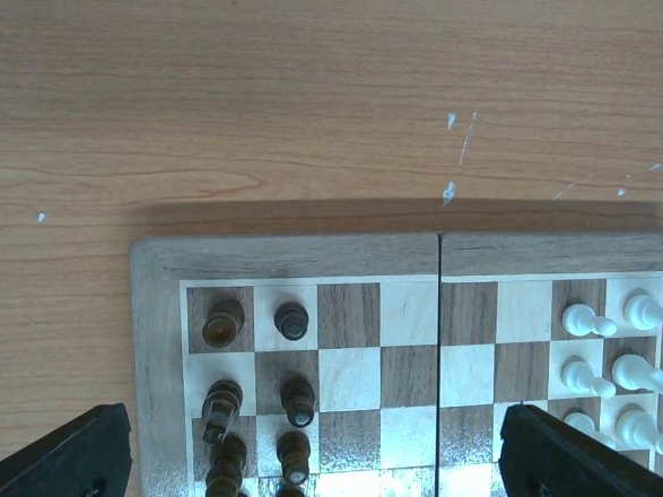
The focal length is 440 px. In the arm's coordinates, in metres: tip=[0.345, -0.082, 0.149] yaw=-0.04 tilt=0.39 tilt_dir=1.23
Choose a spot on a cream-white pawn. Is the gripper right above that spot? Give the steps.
Cream-white pawn: at (579, 319)
Where the gripper would land: (290, 344)
Gap right in the image ≈ 0.143 m
Gap up in the image ≈ 0.006 m
Image right, in the arm's axes = (cos(yaw), sin(yaw)) = (cos(-0.04), sin(-0.04)) = (0.999, -0.040)
Image up, in the arm's axes = (-sin(yaw), cos(yaw)) = (0.040, 0.999)
Move = gap right × image right + gap up × image up = 0.143 × (0.999, -0.040) + 0.006 × (0.040, 0.999) = (0.143, 0.000) m
New position = tip + move = (0.345, -0.082) + (0.143, 0.000) = (0.488, -0.082) m
Distance to move = √(0.143² + 0.000²) = 0.143 m
Lined up (within 0.02 m)? 0.143 ≥ 0.02, so no
